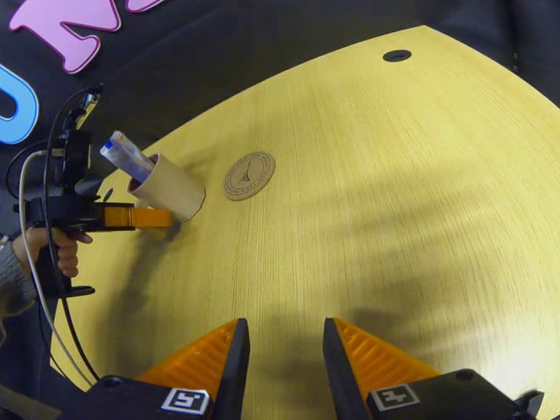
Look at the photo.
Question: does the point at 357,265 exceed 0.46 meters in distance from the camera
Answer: no

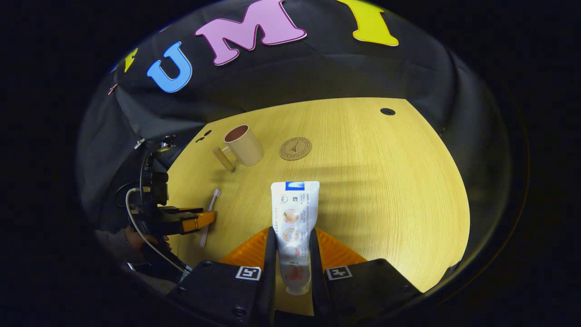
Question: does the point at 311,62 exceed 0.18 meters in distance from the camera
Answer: yes

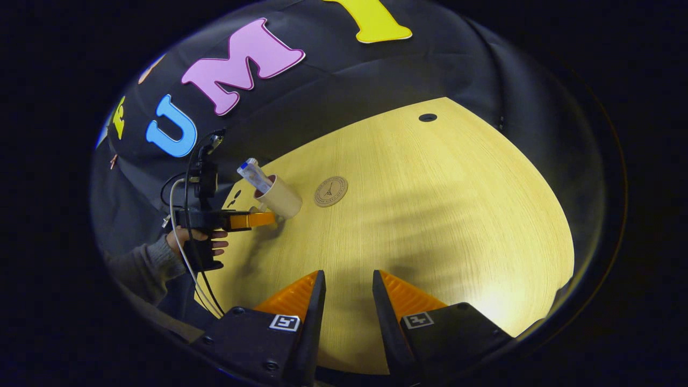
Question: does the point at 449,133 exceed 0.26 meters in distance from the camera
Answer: yes

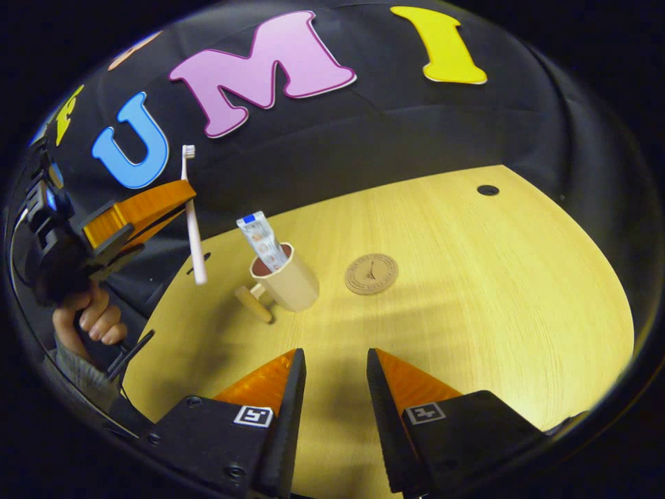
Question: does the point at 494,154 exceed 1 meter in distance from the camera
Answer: no

